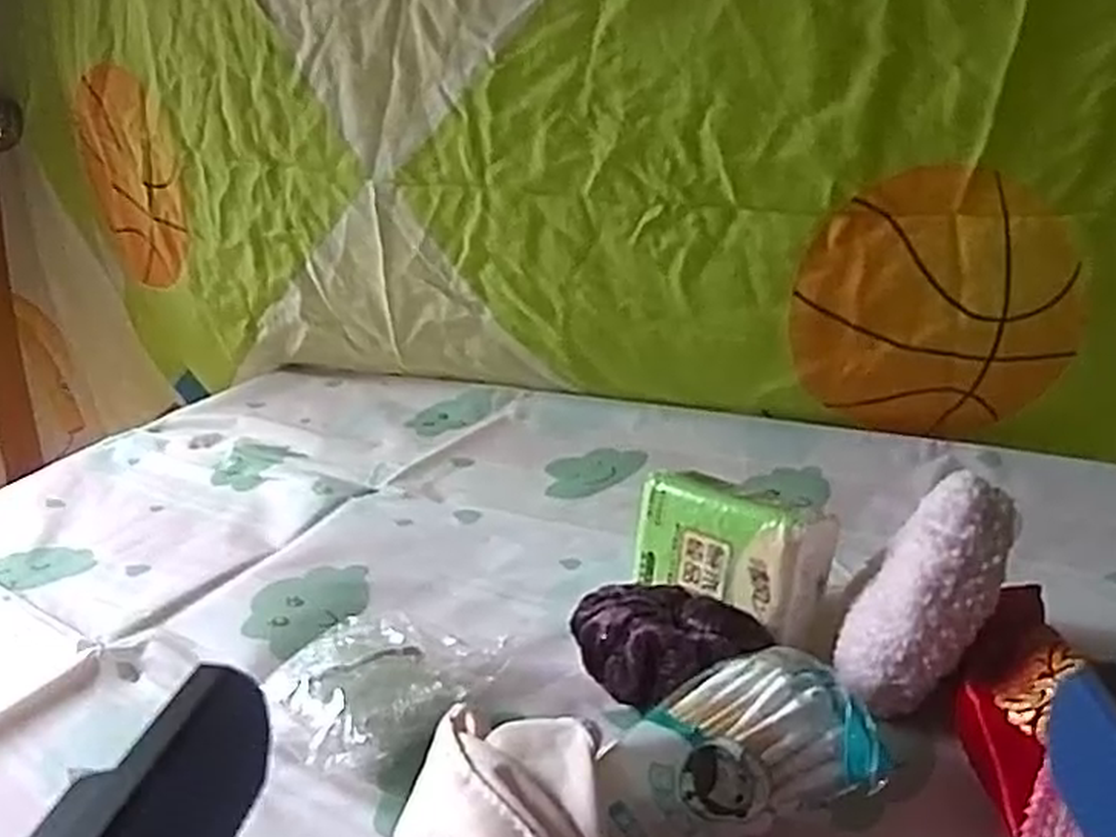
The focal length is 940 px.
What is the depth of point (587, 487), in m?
0.46
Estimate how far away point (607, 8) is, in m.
0.44
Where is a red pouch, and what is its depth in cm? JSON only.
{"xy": [1013, 708], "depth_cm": 23.1}
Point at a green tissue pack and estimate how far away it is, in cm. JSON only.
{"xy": [722, 555], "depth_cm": 31.0}
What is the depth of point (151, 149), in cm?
58.6
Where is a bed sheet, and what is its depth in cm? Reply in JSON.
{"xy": [69, 585], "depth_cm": 34.5}
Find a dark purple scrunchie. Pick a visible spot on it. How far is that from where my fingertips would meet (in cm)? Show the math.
Where the fingertips would meet: at (652, 650), depth ~ 13.1 cm
Dark purple scrunchie: at (660, 639), depth ~ 26.7 cm
Ahead = object depth - fingertip depth = 26.7 - 13.1 = 13.6 cm
Right of the fingertips ~ 0.2 cm
Down from the fingertips ~ 3.3 cm
Total distance = sqrt(ahead**2 + right**2 + down**2) = sqrt(13.6**2 + 0.2**2 + 3.3**2) = 14.0 cm
